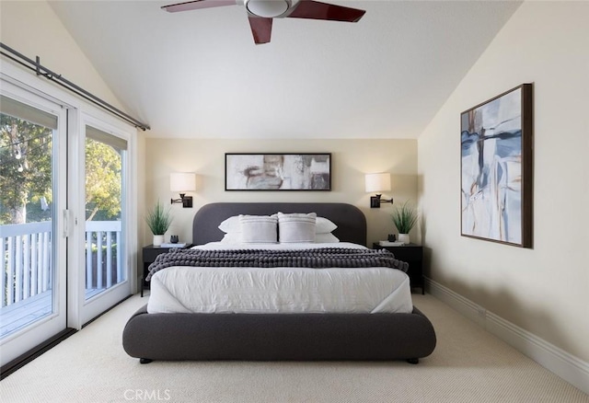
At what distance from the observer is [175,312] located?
7.50 ft

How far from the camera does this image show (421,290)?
167 inches

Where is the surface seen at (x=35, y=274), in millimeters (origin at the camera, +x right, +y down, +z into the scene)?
(-2135, 603, 2670)

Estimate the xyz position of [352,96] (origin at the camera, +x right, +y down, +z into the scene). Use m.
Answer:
(0.67, -1.20, 3.70)

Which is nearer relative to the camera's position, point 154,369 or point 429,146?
point 154,369

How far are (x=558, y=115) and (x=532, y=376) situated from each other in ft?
5.78

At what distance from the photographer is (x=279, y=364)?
2.27 meters

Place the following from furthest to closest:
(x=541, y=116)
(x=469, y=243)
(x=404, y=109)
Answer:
1. (x=404, y=109)
2. (x=469, y=243)
3. (x=541, y=116)

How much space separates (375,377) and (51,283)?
8.94 feet

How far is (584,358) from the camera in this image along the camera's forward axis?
2006 mm

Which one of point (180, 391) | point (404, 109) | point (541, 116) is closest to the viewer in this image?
point (180, 391)

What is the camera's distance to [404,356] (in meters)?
2.25

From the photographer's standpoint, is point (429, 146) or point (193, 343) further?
point (429, 146)

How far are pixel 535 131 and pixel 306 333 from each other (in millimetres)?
2219

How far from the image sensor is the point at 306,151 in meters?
4.54

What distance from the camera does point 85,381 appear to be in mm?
2082

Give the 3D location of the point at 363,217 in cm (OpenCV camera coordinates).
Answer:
(95, 22, 442)

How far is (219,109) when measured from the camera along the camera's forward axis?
3.92 metres

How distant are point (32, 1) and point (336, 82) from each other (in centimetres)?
265

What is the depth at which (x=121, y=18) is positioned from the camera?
2.73 metres

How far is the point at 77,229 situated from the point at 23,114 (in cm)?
104

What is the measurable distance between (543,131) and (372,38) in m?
1.58

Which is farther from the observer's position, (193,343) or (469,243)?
(469,243)
